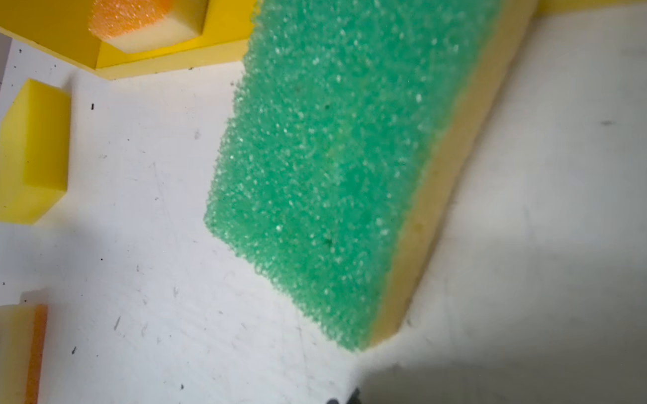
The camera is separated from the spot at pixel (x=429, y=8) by 7.2cm.
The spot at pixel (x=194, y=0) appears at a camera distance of 15.5cm.
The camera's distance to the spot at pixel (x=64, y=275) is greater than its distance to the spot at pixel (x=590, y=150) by 16.8cm.
